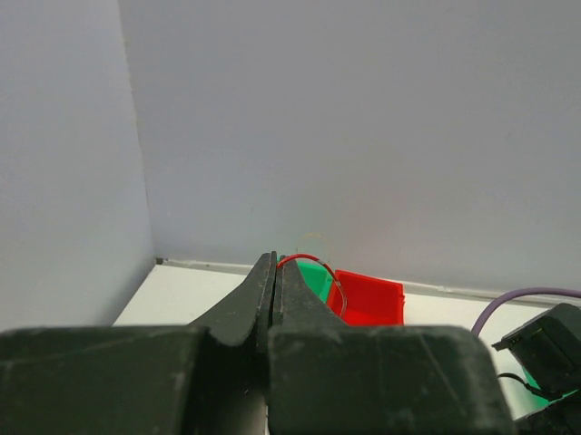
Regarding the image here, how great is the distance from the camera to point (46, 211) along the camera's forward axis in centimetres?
44.3

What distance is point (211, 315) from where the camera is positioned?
0.278 feet

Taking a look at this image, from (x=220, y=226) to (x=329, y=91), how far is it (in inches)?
13.40

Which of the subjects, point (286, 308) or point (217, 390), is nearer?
point (217, 390)

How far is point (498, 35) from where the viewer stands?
524 mm

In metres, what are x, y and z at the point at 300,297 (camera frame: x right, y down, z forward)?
(0.002, 0.020, 0.097)

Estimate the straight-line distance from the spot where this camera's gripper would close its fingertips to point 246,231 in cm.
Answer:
59.2

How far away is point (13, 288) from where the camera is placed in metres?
0.40

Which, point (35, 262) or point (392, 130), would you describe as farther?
point (392, 130)

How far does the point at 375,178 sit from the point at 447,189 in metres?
0.13

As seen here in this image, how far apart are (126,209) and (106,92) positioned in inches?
7.98

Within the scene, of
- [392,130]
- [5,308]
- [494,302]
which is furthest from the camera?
[494,302]

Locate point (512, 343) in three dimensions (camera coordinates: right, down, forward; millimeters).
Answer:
(205, 113, 329)

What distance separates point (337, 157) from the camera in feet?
2.10

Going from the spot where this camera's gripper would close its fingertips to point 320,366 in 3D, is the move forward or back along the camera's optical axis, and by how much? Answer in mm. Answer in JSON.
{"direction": "back", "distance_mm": 117}

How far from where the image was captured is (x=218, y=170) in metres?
0.67

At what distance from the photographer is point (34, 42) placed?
0.40 metres

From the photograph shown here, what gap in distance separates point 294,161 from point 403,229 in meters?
0.25

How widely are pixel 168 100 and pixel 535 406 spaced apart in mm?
751

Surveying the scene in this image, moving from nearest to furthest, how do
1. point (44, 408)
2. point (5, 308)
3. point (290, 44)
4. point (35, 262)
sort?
point (44, 408)
point (5, 308)
point (35, 262)
point (290, 44)

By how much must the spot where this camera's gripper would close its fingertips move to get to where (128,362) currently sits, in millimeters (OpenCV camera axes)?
(-9, -3, -117)

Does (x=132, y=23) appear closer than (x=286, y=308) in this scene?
No

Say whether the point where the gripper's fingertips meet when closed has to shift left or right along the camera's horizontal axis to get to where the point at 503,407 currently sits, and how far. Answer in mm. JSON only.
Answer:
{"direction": "right", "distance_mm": 24}

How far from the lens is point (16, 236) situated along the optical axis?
40.1cm

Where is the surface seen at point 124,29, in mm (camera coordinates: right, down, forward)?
(-270, -310, 564)

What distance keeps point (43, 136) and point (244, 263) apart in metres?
0.45

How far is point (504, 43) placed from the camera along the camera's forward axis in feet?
1.73
